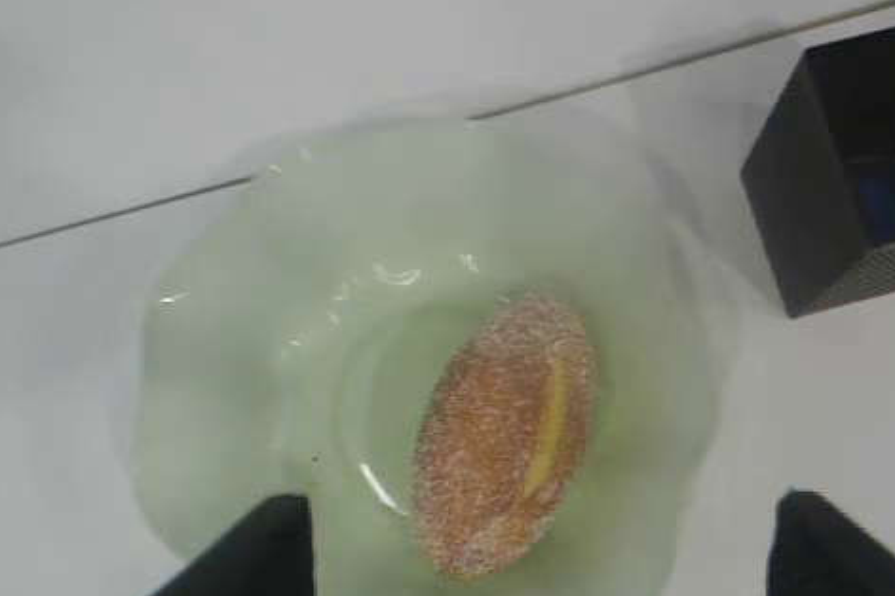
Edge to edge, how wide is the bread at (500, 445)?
5.7 centimeters
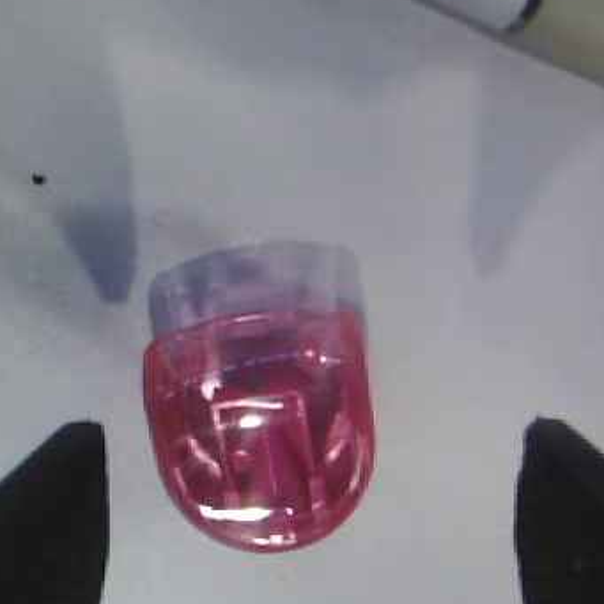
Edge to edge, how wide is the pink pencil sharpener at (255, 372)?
3.6 centimeters
